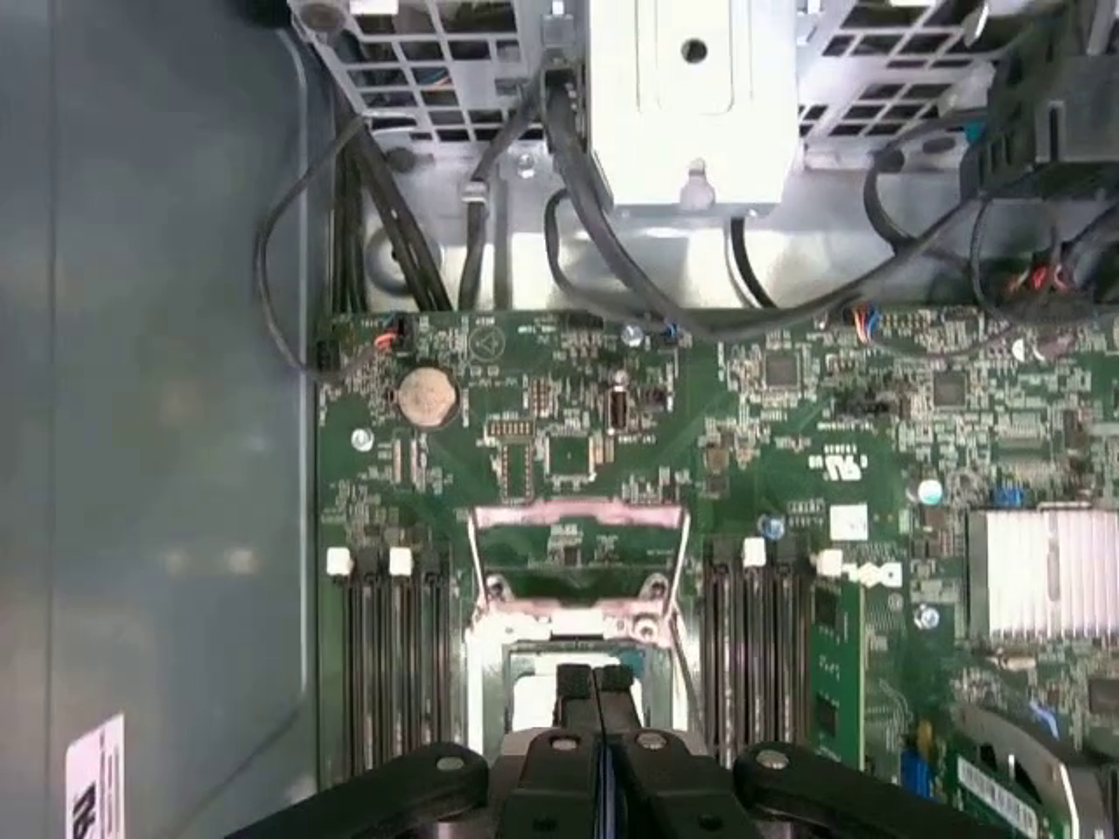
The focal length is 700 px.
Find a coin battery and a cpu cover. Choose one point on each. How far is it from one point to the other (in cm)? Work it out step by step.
Coin battery: at (427, 395), depth ~ 23.6 cm
Cpu cover: at (528, 516), depth ~ 23.9 cm
Gap across the image ~ 5.4 cm
Depth gap = 23.9 - 23.6 = 0.3 cm
Distance = sqrt(gap across the image**2 + depth gap**2) = sqrt(5.4**2 + 0.3**2) = 5.4 cm
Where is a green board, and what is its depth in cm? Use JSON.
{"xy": [787, 439], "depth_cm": 24.0}
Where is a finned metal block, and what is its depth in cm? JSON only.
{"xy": [1046, 570], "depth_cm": 22.7}
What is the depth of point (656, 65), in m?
0.160
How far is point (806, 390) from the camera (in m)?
0.240
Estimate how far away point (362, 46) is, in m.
0.188
